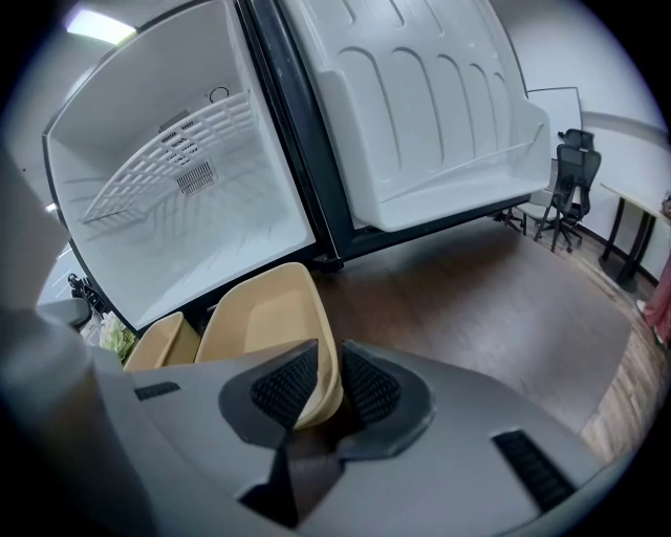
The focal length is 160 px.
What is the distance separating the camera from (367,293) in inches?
7.01

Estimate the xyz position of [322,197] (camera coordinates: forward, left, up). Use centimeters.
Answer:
(14.8, 1.1, 6.4)

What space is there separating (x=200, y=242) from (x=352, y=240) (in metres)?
0.393

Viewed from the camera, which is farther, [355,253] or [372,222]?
[355,253]

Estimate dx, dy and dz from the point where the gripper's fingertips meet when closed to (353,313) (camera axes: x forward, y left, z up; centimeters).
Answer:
(5.4, -2.8, 0.1)

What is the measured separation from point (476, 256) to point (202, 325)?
409 millimetres

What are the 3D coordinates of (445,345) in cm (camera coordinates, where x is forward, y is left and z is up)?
(10.4, -9.0, -6.7)

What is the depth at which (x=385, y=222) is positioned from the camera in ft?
0.384

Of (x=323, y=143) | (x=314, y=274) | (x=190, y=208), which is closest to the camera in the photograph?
(x=323, y=143)

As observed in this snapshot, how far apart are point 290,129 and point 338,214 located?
93mm

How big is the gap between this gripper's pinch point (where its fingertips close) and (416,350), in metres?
0.076

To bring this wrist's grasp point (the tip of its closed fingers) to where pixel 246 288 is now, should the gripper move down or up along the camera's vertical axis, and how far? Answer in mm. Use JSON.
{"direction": "up", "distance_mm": 22}

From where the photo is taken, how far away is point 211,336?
0.130 meters

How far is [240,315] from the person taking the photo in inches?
6.51

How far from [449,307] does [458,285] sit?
1.33 inches

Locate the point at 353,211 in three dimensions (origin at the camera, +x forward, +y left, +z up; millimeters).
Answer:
(157, -20, 53)

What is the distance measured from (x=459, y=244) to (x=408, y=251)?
79 millimetres

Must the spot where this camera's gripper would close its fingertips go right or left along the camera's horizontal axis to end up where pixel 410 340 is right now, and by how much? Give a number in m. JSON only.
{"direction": "right", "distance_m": 0.072}

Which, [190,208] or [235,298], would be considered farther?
[190,208]

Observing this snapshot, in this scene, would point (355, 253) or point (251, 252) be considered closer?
point (355, 253)

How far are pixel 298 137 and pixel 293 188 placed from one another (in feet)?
0.236

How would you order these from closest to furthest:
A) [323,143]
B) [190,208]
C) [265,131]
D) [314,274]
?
1. [323,143]
2. [265,131]
3. [314,274]
4. [190,208]

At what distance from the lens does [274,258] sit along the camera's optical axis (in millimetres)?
210

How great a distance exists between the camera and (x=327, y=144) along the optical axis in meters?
0.123

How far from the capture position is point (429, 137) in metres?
0.132

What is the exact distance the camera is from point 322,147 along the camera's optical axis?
12.3cm

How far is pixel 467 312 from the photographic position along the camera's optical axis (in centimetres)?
11.8
